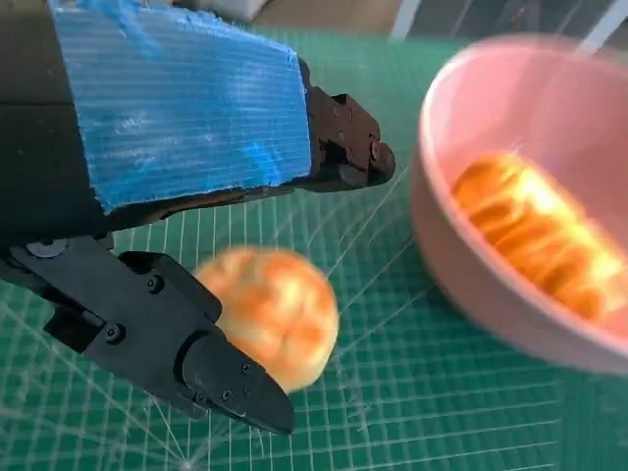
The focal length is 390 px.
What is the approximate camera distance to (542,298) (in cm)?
13.6

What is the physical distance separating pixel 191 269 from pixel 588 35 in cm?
112.4

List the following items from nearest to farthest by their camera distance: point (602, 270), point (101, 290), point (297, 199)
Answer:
1. point (101, 290)
2. point (602, 270)
3. point (297, 199)

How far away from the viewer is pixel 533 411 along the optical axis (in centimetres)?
20.8

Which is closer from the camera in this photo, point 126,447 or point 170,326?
point 170,326

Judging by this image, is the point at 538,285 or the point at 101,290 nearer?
the point at 101,290

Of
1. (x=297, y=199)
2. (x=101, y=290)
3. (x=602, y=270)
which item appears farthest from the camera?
(x=297, y=199)

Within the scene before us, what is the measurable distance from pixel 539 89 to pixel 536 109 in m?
0.013

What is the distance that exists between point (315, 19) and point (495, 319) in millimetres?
1507

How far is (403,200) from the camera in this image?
27.1 cm

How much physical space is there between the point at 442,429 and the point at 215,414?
0.115m

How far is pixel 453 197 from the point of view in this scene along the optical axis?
0.213 meters

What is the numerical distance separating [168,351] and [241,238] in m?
0.156

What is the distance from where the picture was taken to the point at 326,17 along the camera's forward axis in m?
1.426

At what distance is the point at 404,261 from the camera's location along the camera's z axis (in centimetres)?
24.5

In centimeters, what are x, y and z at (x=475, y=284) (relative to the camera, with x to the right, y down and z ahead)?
(6.8, 1.9, 16.0)

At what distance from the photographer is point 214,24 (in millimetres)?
64

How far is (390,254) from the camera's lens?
9.70 inches

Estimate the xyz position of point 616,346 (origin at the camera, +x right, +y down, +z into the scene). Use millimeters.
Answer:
(105, 38, 132)

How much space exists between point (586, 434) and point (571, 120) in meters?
0.190

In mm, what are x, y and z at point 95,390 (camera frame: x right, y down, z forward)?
(-105, 73, 184)

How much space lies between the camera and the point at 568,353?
153 millimetres

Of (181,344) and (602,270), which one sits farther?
(602,270)
